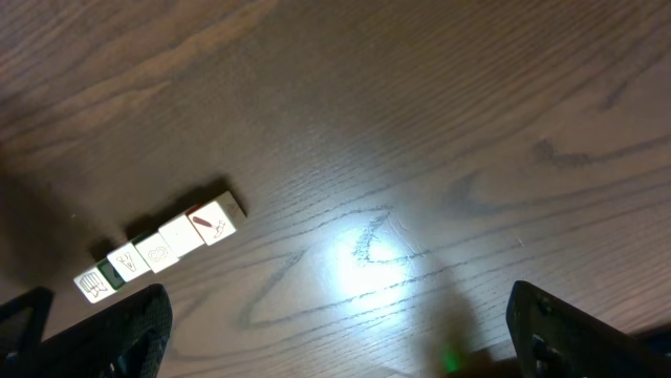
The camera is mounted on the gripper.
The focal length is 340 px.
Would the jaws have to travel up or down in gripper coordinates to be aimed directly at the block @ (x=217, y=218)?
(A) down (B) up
(A) down
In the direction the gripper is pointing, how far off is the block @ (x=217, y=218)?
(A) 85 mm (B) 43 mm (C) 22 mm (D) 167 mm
(D) 167 mm
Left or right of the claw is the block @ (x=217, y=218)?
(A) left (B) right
(A) left
